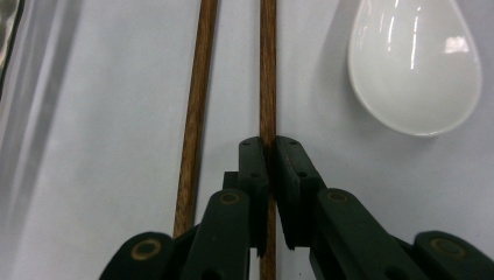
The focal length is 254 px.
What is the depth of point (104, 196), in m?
0.12
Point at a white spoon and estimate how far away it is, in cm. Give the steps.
Pixel: (415, 65)
Edge pixels: (349, 67), (480, 67)
Apparent span = 480 − 349 = 131 px
Actual span ≈ 4.5 cm
Distance = focal length × actual span ÷ apparent span = 254 × 4.5 ÷ 131 = 8.7 cm
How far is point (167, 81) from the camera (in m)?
0.11
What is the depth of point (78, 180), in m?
0.12
